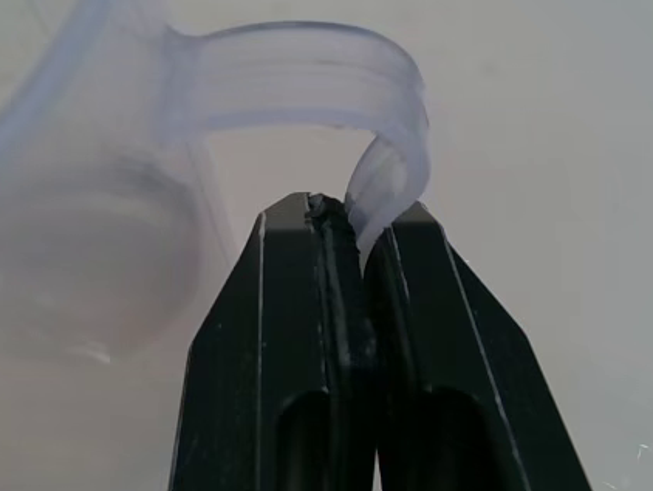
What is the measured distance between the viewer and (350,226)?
76 mm

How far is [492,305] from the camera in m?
0.067

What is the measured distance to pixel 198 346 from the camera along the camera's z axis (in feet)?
0.212

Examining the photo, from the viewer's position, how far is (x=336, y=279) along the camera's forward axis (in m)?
0.068

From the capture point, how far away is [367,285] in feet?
0.233

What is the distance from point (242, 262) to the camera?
0.069m

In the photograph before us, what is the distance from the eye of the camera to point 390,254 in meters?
0.070

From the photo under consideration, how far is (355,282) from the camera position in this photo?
0.069 meters

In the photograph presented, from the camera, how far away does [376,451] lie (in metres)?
0.067
